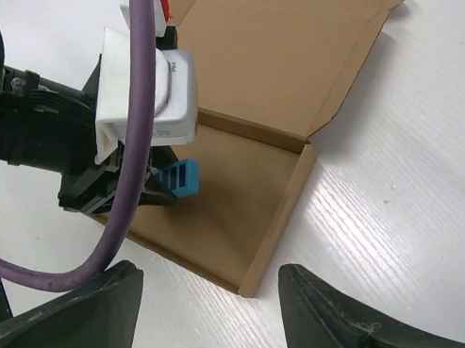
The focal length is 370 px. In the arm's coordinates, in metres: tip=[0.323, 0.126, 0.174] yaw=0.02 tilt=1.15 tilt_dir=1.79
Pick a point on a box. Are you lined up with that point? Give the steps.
Box: pixel (278, 61)
Spot straight below the gripper: (294, 293)
Gap right in the picture ≈ 0.000 m
Gap up in the picture ≈ 0.200 m
Picture right, in the arm's axes = (cos(yaw), sin(yaw)) = (cos(0.02), sin(0.02)) = (1.000, 0.020)
Picture up, in the arm's axes = (-sin(yaw), cos(yaw)) = (-0.020, 1.000)
Move = gap right × picture right + gap up × picture up = 0.000 × (1.000, 0.020) + 0.200 × (-0.020, 1.000) = (-0.004, 0.200) m
New position = tip + move = (0.323, 0.126) + (-0.004, 0.200) = (0.319, 0.326) m
Distance to move = √((-0.004)² + 0.200²) = 0.200 m
Lined up (within 0.02 m)? 0.200 ≥ 0.02, so no
